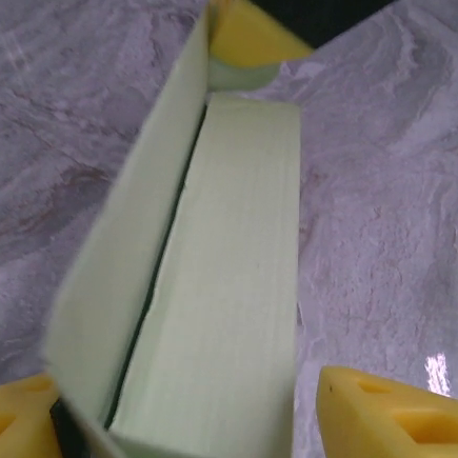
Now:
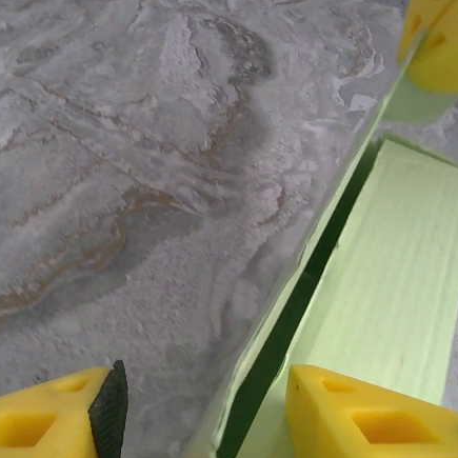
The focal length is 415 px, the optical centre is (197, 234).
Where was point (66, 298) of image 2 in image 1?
[0, 256]
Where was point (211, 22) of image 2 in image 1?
[173, 15]
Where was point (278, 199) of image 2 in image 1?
hidden
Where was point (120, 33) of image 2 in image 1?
[88, 37]
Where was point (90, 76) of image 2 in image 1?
[54, 78]
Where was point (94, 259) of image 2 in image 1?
[27, 226]
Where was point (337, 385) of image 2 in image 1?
on the gripper
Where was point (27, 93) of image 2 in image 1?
[0, 99]
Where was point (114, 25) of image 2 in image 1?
[84, 32]
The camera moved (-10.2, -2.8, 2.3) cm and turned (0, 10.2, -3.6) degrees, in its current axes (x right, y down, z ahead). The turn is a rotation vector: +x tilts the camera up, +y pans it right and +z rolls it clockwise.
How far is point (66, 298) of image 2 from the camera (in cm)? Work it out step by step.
Same point in image 1: (0, 256)
Lens distortion: small
With the camera's turn undone = (0, 256) rotated by (0, -10.2, 3.6) degrees = (-101, 242)
Shift in x = -101 − 66 = -167 px
Pixels from centre = -101 − 197 = -298 px
Depth = (focal length × move right − pixels from centre × move ahead) ÷ shift = (415 × (-10.2) − (-298) × 2.3) ÷ (-167) = (-4233 − (-685.4)) ÷ (-167) = -3547.6 ÷ (-167) = 21.2 cm
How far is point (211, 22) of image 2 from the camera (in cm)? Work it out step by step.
Same point in image 1: (173, 15)
Lens distortion: small
With the camera's turn undone = (173, 15) rotated by (0, -10.2, 3.6) degrees = (112, 6)
Shift in x = 112 − 211 = -99 px
Pixels from centre = 112 − 197 = -85 px
Depth = (focal length × move right − pixels from centre × move ahead) ÷ shift = (415 × (-10.2) − (-85) × 2.3) ÷ (-99) = (-4233 − (-195.5)) ÷ (-99) = -4037.5 ÷ (-99) = 40.8 cm
